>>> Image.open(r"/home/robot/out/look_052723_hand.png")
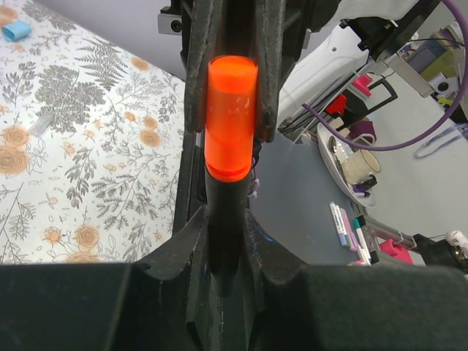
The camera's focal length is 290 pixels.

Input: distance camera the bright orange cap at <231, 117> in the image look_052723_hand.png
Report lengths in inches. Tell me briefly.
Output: Maybe 3.2 inches.
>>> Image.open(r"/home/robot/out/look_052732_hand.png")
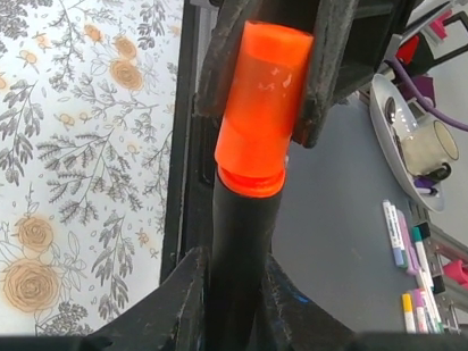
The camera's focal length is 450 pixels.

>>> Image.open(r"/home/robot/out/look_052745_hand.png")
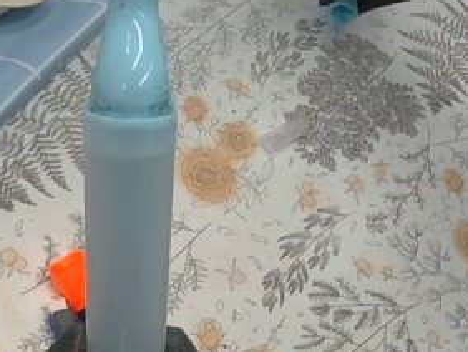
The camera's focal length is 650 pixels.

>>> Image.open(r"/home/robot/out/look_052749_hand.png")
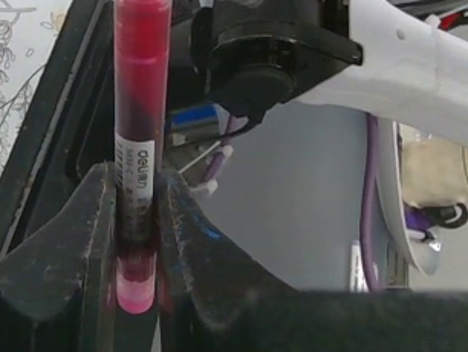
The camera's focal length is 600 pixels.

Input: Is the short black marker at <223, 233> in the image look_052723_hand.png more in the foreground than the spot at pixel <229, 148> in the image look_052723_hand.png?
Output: No
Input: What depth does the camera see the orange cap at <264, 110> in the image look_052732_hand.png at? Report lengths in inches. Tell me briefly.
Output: 3.6 inches, roughly.
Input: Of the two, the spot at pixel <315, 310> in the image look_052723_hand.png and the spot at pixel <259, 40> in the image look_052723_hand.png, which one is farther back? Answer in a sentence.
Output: The spot at pixel <259, 40> in the image look_052723_hand.png is deeper.
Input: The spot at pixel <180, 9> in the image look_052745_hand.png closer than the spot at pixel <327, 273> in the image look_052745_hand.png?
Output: No
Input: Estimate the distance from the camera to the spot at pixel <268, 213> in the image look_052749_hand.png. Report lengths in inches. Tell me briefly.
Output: Around 21.2 inches.
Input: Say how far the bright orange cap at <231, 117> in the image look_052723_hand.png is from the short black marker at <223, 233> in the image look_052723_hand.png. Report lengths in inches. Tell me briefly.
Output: Looks like 2.1 inches.
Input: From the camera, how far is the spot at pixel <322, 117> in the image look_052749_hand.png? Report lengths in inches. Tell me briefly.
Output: 26.2 inches, roughly.
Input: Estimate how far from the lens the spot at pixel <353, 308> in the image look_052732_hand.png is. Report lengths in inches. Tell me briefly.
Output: Approximately 22.6 inches.
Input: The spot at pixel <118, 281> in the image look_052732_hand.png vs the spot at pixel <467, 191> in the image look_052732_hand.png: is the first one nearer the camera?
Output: Yes
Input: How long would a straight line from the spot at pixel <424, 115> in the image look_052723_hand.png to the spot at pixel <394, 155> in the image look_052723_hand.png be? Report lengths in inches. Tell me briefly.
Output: About 15.5 inches, straight-line.
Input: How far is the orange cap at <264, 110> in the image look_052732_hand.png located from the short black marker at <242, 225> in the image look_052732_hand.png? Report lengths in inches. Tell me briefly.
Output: 1.1 inches or so.
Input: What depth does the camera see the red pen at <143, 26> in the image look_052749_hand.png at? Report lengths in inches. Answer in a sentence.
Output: The depth is 3.8 inches.
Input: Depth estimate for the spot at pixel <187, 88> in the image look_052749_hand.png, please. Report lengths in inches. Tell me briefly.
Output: Roughly 14.3 inches.
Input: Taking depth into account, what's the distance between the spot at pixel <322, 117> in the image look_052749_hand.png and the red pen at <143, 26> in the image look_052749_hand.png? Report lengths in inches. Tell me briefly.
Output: Looks like 22.8 inches.
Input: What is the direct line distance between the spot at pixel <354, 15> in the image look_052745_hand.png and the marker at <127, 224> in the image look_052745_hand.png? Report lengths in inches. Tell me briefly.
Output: 20.0 inches or so.
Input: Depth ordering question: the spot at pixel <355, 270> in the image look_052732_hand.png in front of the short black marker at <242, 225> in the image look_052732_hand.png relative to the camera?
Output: No
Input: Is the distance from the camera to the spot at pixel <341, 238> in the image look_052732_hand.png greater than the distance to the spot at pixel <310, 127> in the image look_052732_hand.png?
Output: Yes
